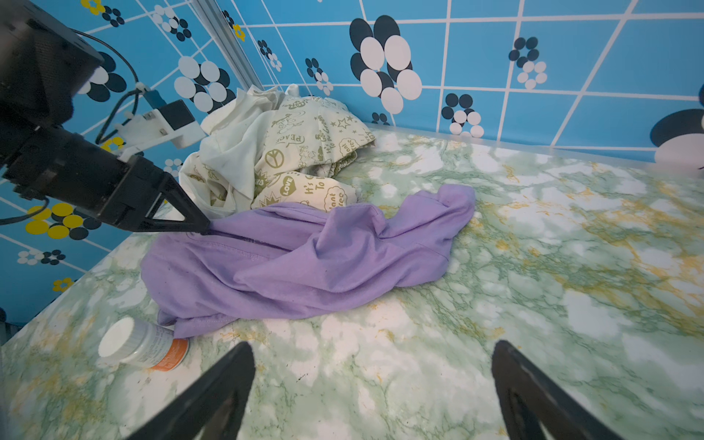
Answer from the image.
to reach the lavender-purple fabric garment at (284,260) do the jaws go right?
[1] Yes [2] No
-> 2
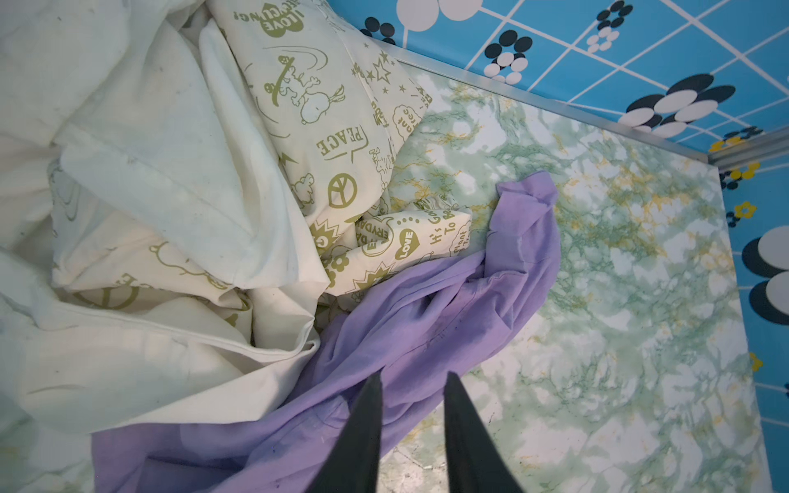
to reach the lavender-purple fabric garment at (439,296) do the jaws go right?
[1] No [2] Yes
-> 2
